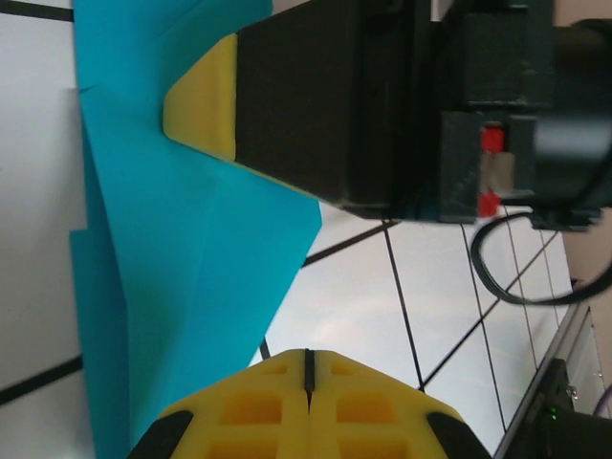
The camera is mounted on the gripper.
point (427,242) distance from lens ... 9.8in
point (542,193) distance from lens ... 4.3in
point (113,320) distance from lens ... 4.5in
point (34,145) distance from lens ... 4.1in
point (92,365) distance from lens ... 4.3in
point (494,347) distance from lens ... 12.2in
